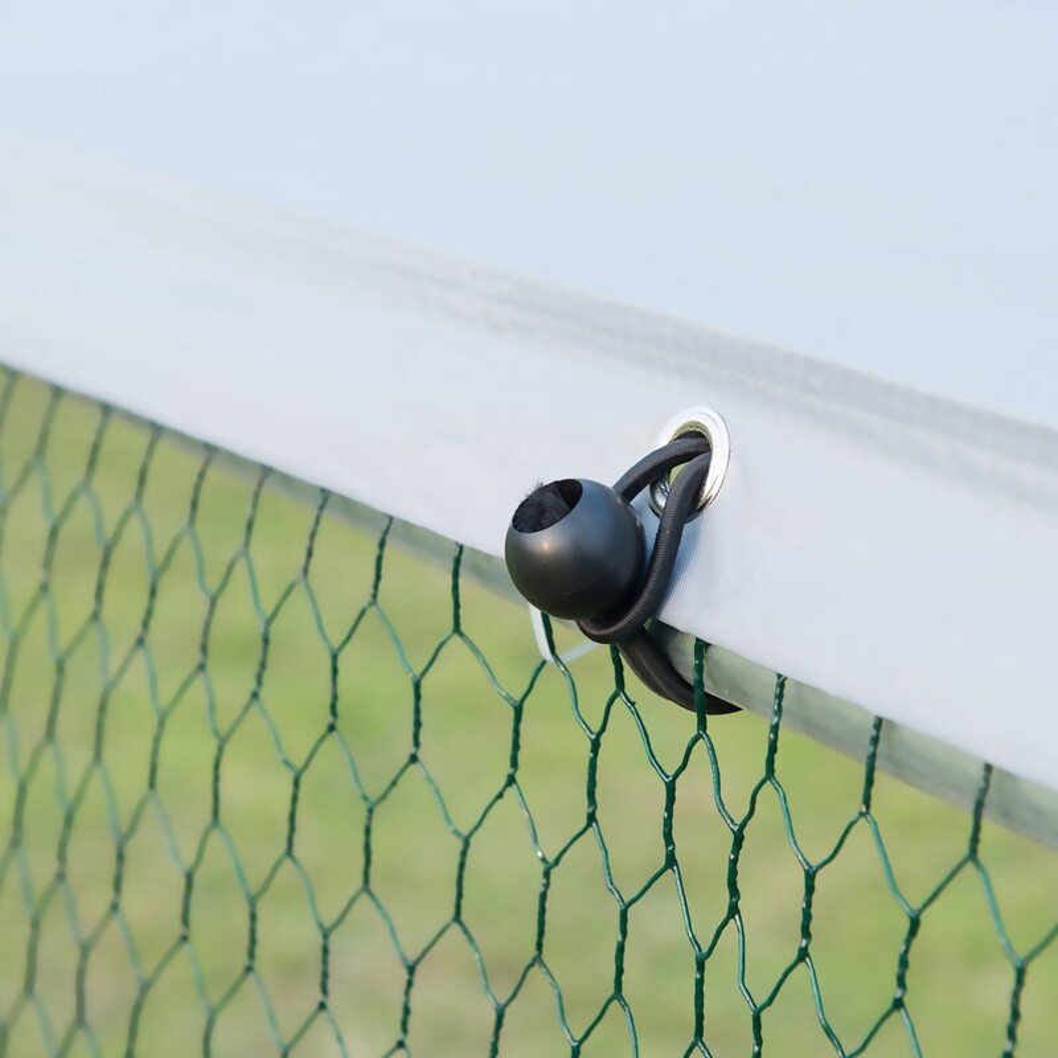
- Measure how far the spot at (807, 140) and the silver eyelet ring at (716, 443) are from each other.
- 6.8cm
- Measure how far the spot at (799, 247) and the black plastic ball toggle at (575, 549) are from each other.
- 7.3cm
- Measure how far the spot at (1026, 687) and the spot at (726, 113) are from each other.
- 15.9cm
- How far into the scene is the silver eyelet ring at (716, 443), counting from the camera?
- 56.4cm
